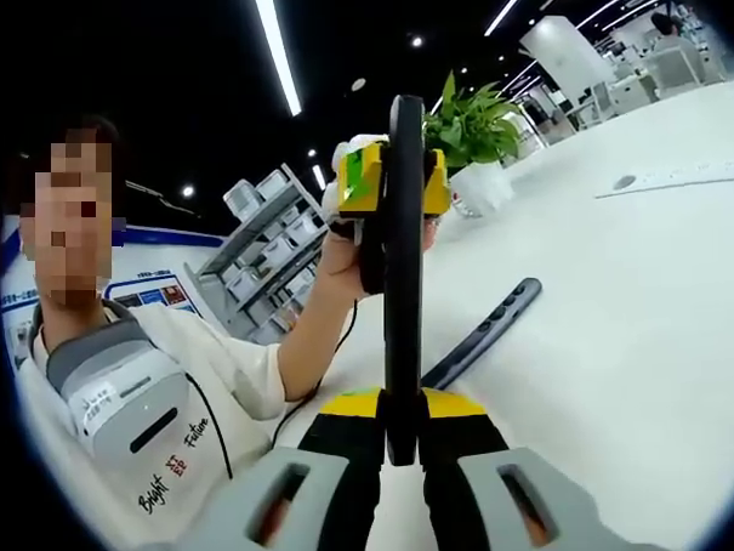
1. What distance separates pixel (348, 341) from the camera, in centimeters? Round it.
approximately 53 cm
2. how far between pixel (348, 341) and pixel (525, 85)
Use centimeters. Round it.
approximately 603 cm
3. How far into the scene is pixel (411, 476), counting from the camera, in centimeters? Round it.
approximately 13 cm
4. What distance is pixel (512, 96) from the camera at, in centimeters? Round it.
approximately 366 cm
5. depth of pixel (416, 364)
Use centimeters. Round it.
approximately 9 cm
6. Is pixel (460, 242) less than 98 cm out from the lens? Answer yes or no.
yes
